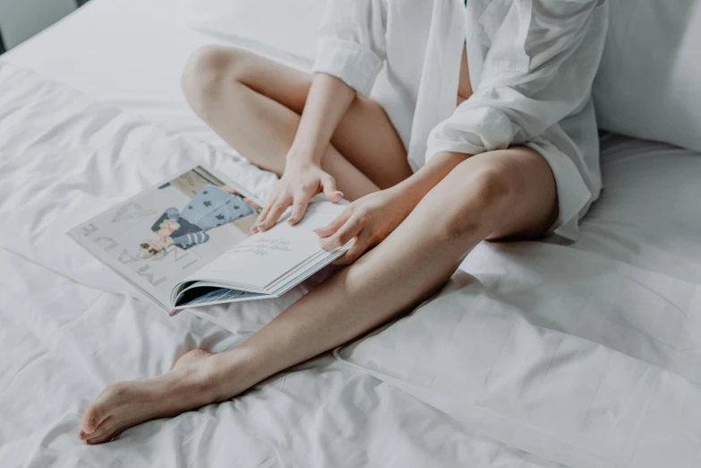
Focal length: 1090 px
Identify whichever of point 570,362 and the open magazine lies farther from the camera. Tell me briefly. -> the open magazine
What distance separates point 265,388 from the camera, in meters? Round it. Answer in a sentence. -> It's roughly 1.4 meters from the lens.
Could you check if point 641,325 is closer to the camera than 0.9 meters? -> no
What is the direct line distance between the open magazine seen at 205,242 and point 570,362, in meters? Round it. Answer in a sentence. -> That's roughly 0.6 meters.
Say how far point 641,325 is from point 265,388. (in meters) Round it. Tell me briefly. -> Roughly 0.5 meters.
Estimate the camera's range to point 244,361. (in meters) Round it. Answer in a sentence. -> It's 1.4 meters away.
